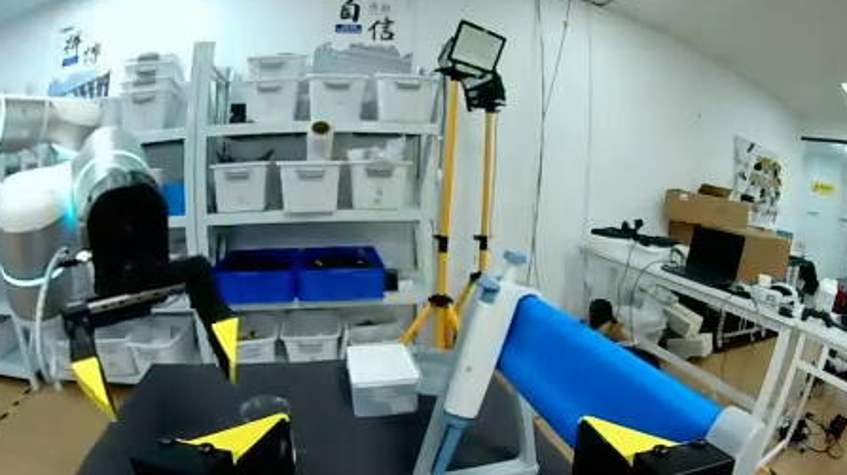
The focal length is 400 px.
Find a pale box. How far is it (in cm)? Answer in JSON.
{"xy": [385, 379], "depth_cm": 58.6}
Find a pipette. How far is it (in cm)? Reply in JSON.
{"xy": [470, 352], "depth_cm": 31.6}
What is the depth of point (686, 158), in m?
2.923
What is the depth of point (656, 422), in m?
0.168
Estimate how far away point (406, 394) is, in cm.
59.8
